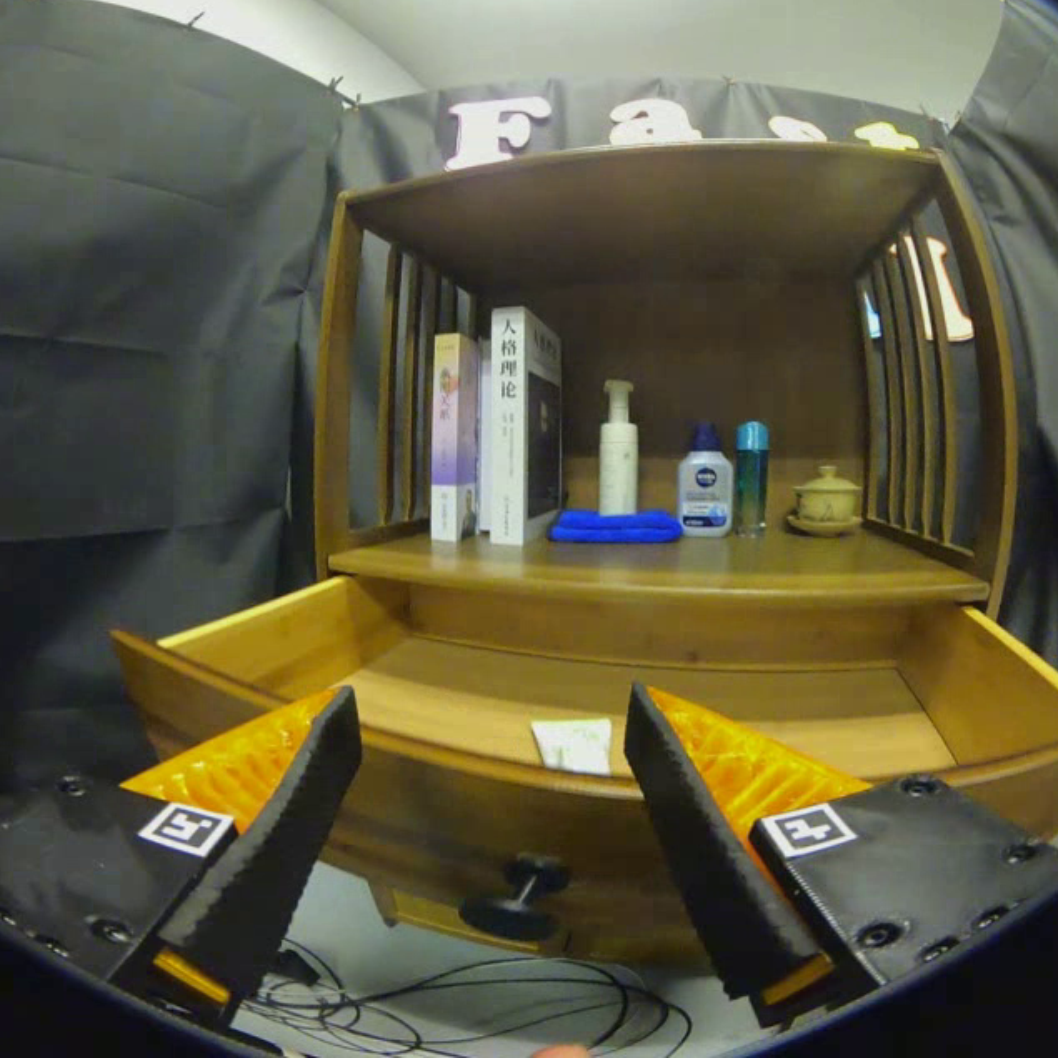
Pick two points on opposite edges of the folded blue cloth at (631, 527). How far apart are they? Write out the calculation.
Real span ~ 12.8 cm
Endpoints: (552, 527), (682, 527)
Apparent span = 682 - 552 = 130 px
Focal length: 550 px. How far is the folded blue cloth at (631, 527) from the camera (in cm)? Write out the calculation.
Distance = focal length * real span / apparent span = 550 * 12.8 / 130 = 54.2 cm
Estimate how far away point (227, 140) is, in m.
0.825
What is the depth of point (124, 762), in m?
0.625
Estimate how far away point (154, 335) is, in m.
0.764
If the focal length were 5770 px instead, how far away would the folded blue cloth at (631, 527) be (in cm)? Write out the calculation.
Distance = focal length * real span / apparent span = 5770 * 12.8 / 130 = 568.1 cm
